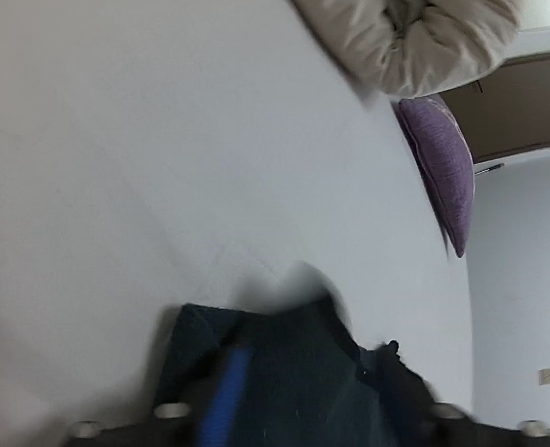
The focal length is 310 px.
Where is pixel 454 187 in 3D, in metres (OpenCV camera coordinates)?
(0.451, -0.105, 0.700)

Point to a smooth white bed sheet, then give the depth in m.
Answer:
[106, 148], 0.120 m

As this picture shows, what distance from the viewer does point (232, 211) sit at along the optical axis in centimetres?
17.3

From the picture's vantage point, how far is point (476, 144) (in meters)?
2.467

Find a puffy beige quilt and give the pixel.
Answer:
(415, 1)

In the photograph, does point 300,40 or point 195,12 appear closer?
point 195,12

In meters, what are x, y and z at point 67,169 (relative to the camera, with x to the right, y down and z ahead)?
(-0.083, -0.025, 0.104)

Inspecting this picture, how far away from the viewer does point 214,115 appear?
7.14 inches

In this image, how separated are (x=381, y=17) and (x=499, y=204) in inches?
96.20

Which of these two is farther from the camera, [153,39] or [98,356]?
[153,39]

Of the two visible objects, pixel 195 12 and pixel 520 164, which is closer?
pixel 195 12

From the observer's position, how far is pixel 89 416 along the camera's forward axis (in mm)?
82

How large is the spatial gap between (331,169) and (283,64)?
4.51 inches

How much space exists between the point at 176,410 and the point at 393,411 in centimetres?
6.4

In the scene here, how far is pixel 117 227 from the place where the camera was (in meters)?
0.117

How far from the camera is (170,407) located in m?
0.074

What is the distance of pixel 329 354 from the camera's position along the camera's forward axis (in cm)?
19.1

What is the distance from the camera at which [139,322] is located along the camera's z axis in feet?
0.370

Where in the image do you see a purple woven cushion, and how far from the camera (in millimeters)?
(445, 173), 693 millimeters

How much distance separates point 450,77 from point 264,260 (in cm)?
37.6
